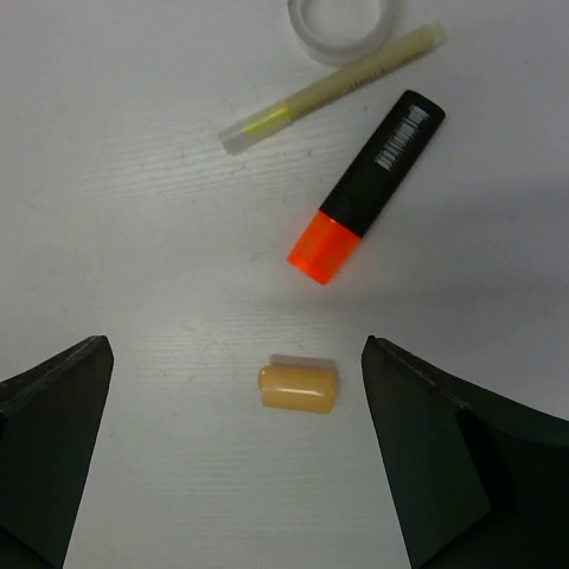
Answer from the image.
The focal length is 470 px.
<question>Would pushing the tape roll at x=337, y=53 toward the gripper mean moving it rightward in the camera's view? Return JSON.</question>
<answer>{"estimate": "no"}</answer>
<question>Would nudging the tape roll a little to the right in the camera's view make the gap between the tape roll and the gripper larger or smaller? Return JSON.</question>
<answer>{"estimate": "larger"}</answer>
